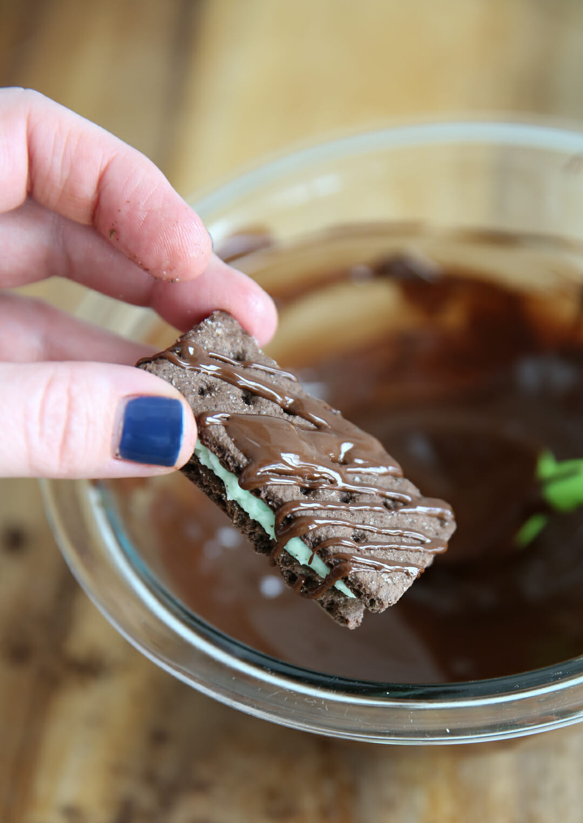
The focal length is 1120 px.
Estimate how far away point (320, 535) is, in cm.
17.9
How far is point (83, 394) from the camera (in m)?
0.169
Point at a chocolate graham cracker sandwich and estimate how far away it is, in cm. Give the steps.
Location: (300, 476)
Edge pixels: (177, 341), (404, 590)
Size in the image = √((404 - 177)² + (590 - 341)²) = 337 px
Actual size ≈ 5.6 cm
Distance = focal length · actual size / size in the image = 1120 · 5.6 / 337 = 18.6 cm
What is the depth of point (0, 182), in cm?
19.9
